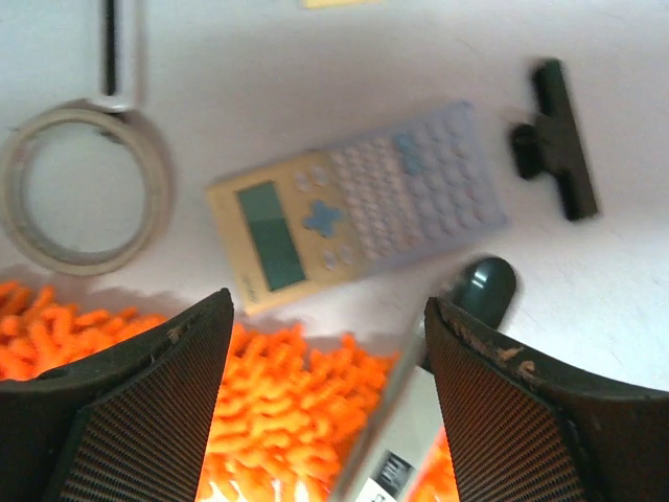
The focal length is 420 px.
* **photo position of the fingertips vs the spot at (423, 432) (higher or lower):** Higher.
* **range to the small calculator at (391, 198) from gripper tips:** 104 mm.
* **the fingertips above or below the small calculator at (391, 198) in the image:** Below.
